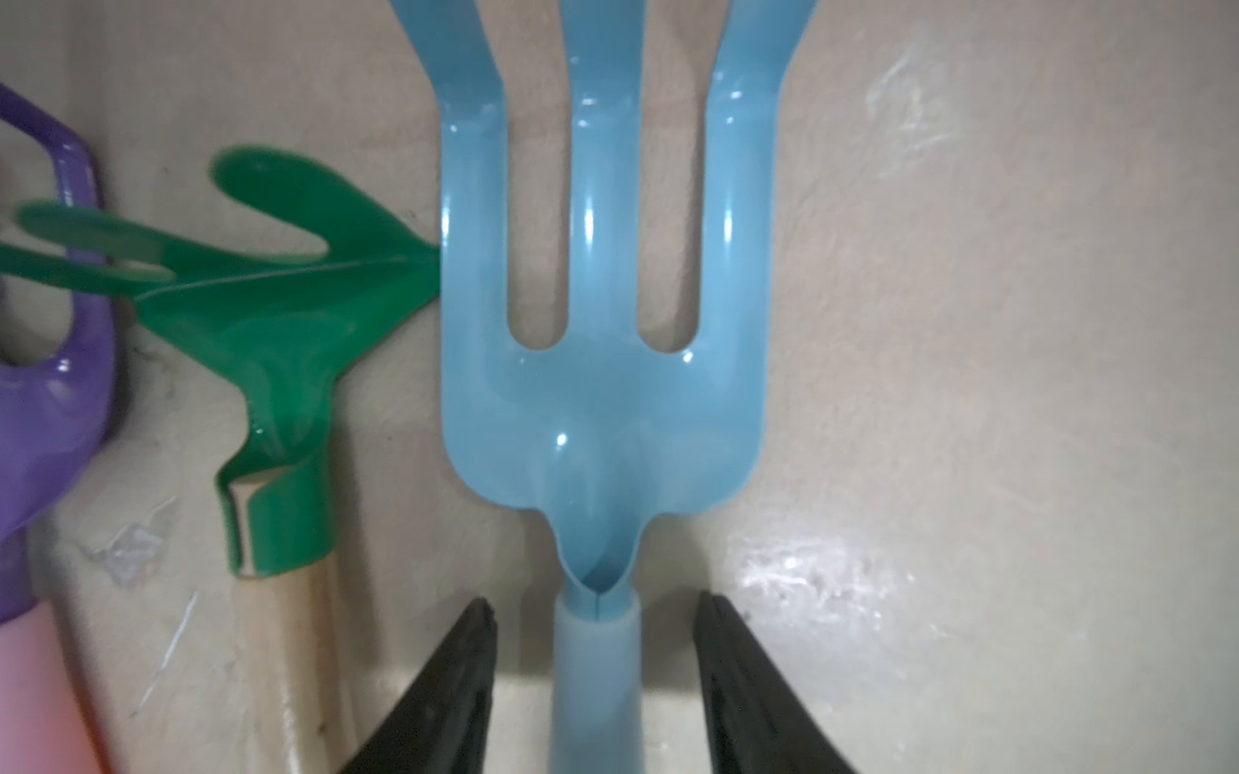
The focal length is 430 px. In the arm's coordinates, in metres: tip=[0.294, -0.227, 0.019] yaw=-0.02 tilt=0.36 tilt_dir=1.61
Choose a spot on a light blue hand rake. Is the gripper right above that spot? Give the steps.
Light blue hand rake: at (601, 402)
Going straight down, the gripper lands at: (602, 621)
Gap right in the image ≈ 0.000 m
Gap up in the image ≈ 0.046 m
Image right, in the arm's axes = (cos(yaw), sin(yaw)) = (cos(-0.02), sin(-0.02)) = (1.000, -0.020)
Image up, in the arm's axes = (-sin(yaw), cos(yaw)) = (0.020, 1.000)
Move = gap right · image right + gap up · image up = 0.000 · (1.000, -0.020) + 0.046 · (0.020, 1.000) = (0.001, 0.046) m
Goal = tip + move = (0.294, -0.227) + (0.001, 0.046) = (0.295, -0.181) m
Distance to move = √(0.001² + 0.046²) = 0.046 m
Lined up (within 0.02 m)? 0.046 ≥ 0.02, so no
